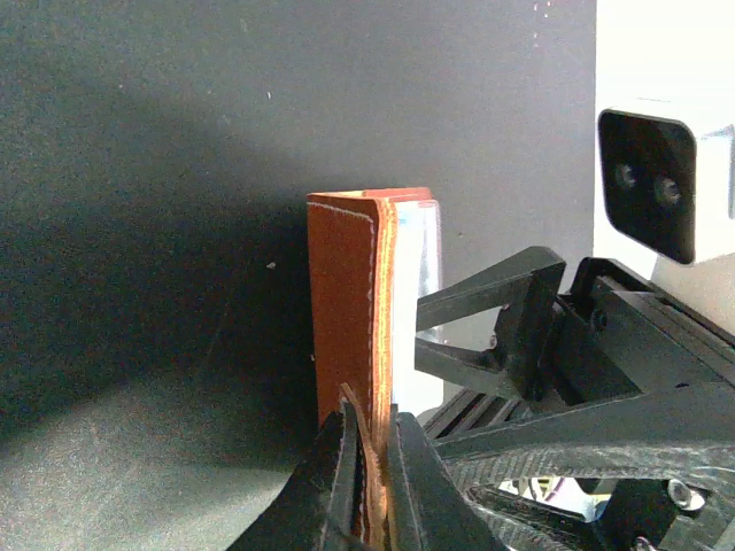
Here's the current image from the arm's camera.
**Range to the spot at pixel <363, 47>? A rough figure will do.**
7in.

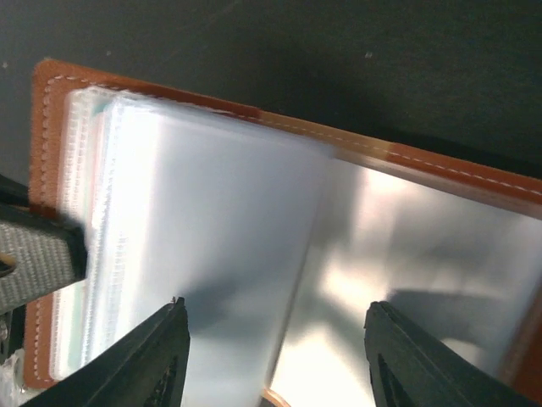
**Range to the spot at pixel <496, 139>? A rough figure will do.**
3in.

